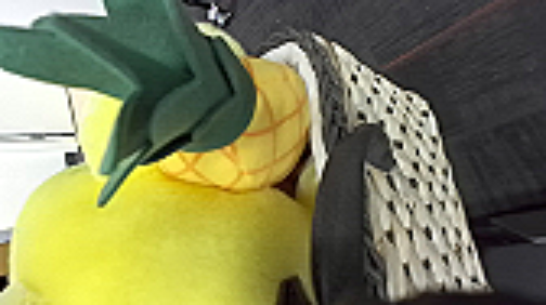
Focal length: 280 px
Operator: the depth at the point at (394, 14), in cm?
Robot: 74.8 cm
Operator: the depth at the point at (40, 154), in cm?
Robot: 277.7 cm
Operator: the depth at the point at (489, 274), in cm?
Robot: 43.2 cm
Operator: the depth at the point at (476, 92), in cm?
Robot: 64.0 cm
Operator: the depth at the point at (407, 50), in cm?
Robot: 73.3 cm
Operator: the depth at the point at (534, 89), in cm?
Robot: 57.4 cm
